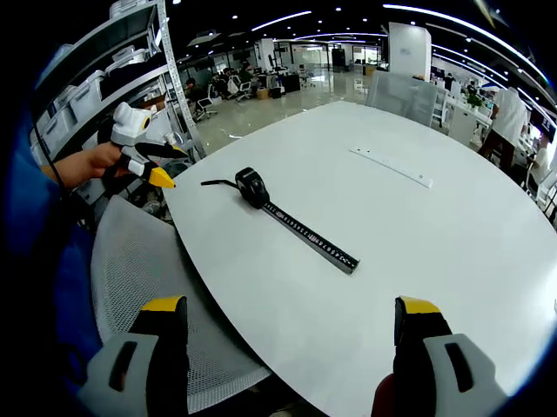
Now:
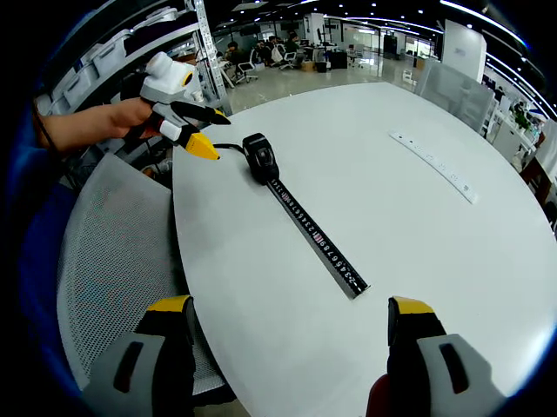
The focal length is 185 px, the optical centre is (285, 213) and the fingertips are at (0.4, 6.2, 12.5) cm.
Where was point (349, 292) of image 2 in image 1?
[346, 269]
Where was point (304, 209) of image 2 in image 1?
[296, 220]
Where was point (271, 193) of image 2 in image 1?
[267, 214]
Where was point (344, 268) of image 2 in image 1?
[337, 253]
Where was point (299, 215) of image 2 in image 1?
[294, 225]
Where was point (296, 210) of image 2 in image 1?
[290, 222]
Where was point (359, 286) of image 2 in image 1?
[352, 263]
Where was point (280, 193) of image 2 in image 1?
[274, 212]
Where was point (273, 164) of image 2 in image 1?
[264, 190]
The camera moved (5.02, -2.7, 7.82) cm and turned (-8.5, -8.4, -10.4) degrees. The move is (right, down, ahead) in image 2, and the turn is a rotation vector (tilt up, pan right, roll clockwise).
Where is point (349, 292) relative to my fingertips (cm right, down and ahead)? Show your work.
Same point in image 1: (346, 269)
Lens distortion: large, but it has little effect on this depth
With the camera's turn undone = (346, 269) rotated by (8.5, 8.4, 10.4) degrees = (366, 255)
Parallax in y = 255 − 292 = -37 px
Pixels from centre = 255 − 213 = 42 px
Depth = (focal length × move down − pixels from centre × move ahead) ÷ parallax = (185 × (-2.7) − 42 × 7.82) ÷ (-37) = (-499.5 − 328.44) ÷ (-37) = -827.94 ÷ (-37) = 22.4 cm
Right of the camera ≈ 8.6 cm
Down from the camera ≈ 10.7 cm
Offset = (right, down, depth) − fingertips = (8.6, 10.7, 22.4) − (0.4, 6.2, 12.5) = (8.2, 4.5, 9.9) cm
Would closing now pinch that exact spot? no
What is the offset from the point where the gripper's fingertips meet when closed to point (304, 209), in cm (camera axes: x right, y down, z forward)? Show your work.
Same point in image 1: (296, 220)
Lens distortion: small
With the camera's turn undone = (296, 220) rotated by (8.5, 8.4, 10.4) degrees = (325, 197)
Parallax in x = 325 − 304 = 21 px
Pixels from centre = 325 − 285 = 40 px
Depth = (focal length × move right − pixels from centre × move ahead) ÷ parallax = (185 × 5.02 − 40 × 7.82) ÷ 21 = (928.7 − 312.8) ÷ 21 = 615.9 ÷ 21 = 29.3 cm
Right of the camera = (x − centre x) × depth ÷ focal length = (304 − 285) × 29.3 ÷ 185 = 3.0 cm
Down from the camera = (y − centre y) × depth ÷ focal length = (209 − 213) × 29.3 ÷ 185 = -0.6 cm
Offset = (right, down, depth) − fingertips = (3.0, -0.6, 29.3) − (0.4, 6.2, 12.5) = (2.6, -6.8, 16.8) cm
Would closing now pinch that exact spot? no
